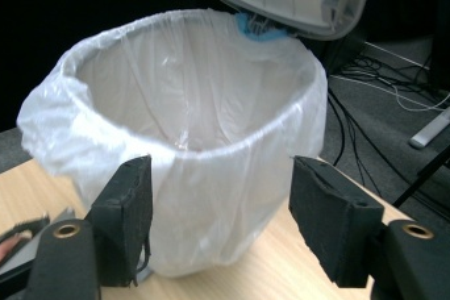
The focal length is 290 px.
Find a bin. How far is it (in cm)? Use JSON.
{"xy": [195, 99], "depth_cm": 37.6}
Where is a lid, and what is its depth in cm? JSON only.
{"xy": [300, 13], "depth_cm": 24.9}
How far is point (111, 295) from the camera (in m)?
0.34
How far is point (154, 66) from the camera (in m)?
0.33
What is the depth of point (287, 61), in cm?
26.9
